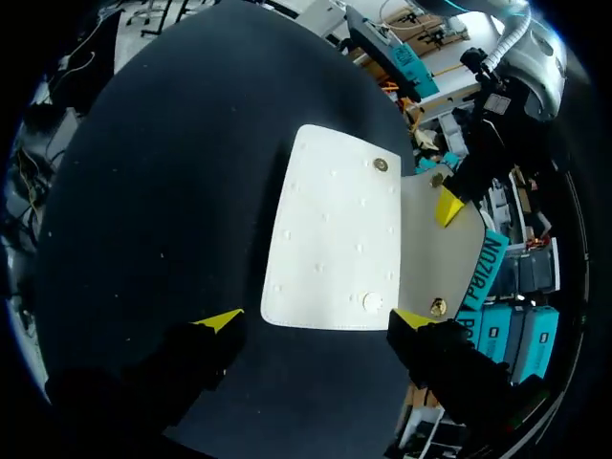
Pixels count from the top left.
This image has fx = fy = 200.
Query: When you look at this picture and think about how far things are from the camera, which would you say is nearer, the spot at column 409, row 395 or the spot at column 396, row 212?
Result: the spot at column 396, row 212
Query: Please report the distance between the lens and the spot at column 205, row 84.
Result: 17.1 cm
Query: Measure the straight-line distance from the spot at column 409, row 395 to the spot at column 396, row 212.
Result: 99.8 cm
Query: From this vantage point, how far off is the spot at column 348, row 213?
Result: 19.1 cm
